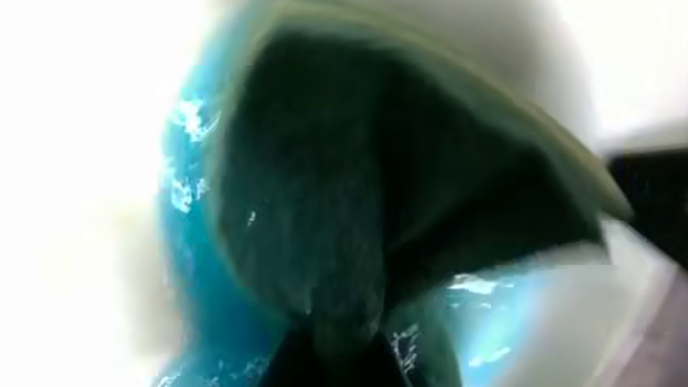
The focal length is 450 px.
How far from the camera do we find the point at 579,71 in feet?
0.383

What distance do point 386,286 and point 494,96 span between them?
0.051 meters

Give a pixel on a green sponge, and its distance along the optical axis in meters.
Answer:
[391, 196], 0.100 meters

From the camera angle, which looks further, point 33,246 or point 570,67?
point 570,67

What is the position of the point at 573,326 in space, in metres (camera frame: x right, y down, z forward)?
(0.079, 0.046, 0.156)

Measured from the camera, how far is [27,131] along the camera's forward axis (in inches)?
2.90

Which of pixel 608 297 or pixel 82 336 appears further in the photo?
pixel 608 297

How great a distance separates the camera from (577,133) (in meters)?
0.124

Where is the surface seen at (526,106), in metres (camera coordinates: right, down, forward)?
(0.045, -0.022, 0.112)

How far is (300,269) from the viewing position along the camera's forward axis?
9.5 cm

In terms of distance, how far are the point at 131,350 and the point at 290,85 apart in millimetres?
64

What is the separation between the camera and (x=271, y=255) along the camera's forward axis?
0.095 meters

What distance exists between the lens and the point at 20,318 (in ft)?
0.269

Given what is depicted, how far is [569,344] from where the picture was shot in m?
0.158

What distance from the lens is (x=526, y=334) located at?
0.146 meters

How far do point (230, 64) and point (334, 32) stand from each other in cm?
2.1

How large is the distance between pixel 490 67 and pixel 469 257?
4.5 centimetres

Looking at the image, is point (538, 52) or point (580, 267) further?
point (580, 267)
